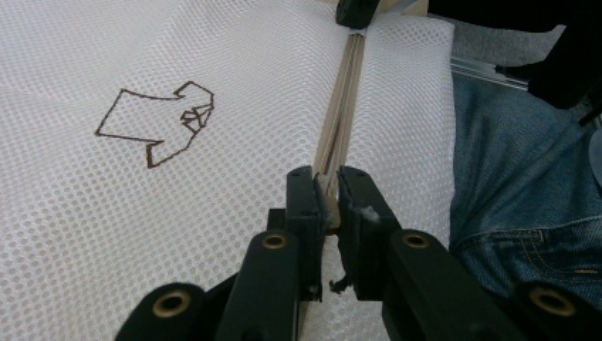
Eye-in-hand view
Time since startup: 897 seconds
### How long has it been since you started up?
It has been 897 seconds since I started up.

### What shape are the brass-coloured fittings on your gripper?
Round, like rings

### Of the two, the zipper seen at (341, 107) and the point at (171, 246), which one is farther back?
zipper seen at (341, 107)

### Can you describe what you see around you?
White mesh fabric fills most of the view, with a brown line drawing on it and a tan zipper-like strip running away from my black gripper fingers. Another black object is at the far end of the strip. Blue denim is visible on the right, with more black parts near the upper right corner.

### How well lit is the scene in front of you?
Fairly bright and evenly lit

